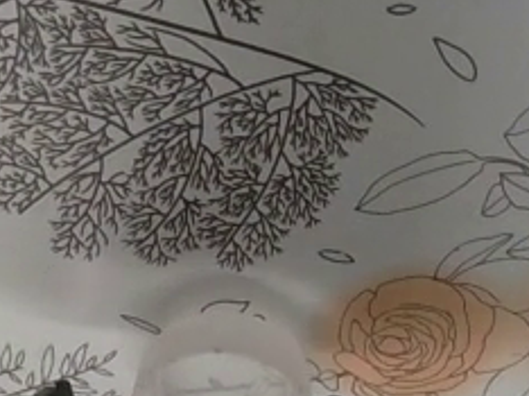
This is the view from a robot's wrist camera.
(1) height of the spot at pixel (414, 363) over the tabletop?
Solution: 0.000 metres
